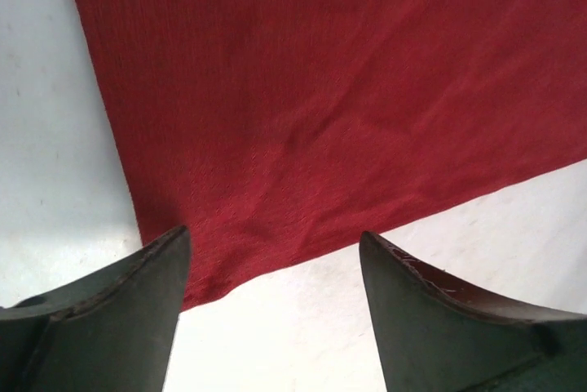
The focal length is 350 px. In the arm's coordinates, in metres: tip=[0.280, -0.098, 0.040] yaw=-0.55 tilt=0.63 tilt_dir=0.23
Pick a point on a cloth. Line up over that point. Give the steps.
Cloth: at (319, 118)
Where the gripper would land: (249, 213)
Error right in the image ≈ 0.035 m
Error up in the image ≈ 0.043 m
Image right, in the arm's axes = (cos(yaw), sin(yaw)) = (cos(-0.55), sin(-0.55)) = (0.853, -0.523)
Image up, in the arm's axes = (-sin(yaw), cos(yaw)) = (0.523, 0.853)
Move = error right · image right + error up · image up = 0.035 · (0.853, -0.523) + 0.043 · (0.523, 0.853) = (0.052, 0.018) m
Goal = tip + move = (0.280, -0.098) + (0.052, 0.018) = (0.332, -0.080) m
Length of the move = √(0.052² + 0.018²) = 0.055 m
Lined up before the move (within 0.02 m)? 0.055 ≥ 0.02, so no
